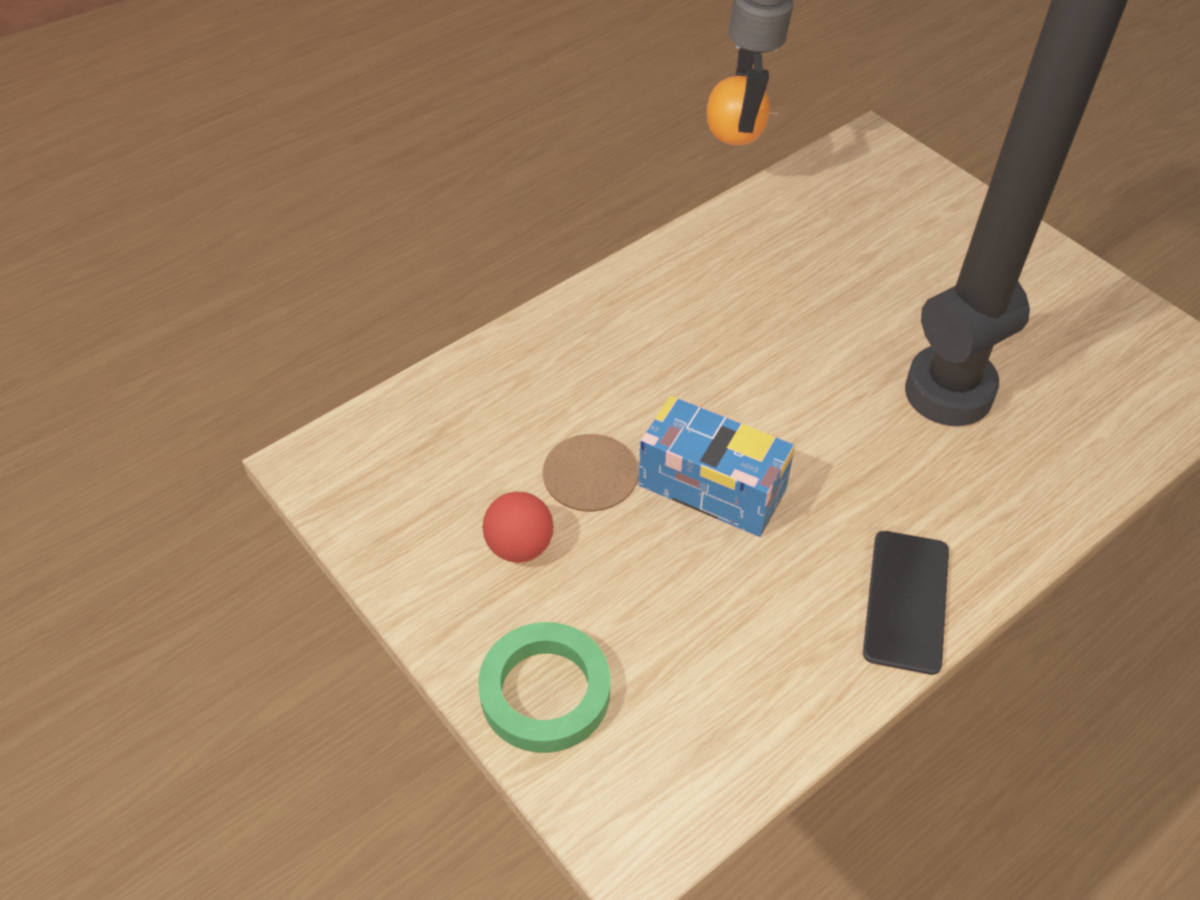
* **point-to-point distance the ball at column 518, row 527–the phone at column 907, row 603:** 0.4 m
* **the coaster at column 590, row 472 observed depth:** 1.2 m
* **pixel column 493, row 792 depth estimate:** 2.0 m
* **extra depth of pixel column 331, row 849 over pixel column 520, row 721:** 0.9 m
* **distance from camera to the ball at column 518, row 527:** 1.1 m
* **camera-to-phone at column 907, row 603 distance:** 1.1 m
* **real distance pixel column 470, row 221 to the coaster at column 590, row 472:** 1.7 m
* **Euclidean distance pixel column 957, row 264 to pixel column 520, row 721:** 0.8 m
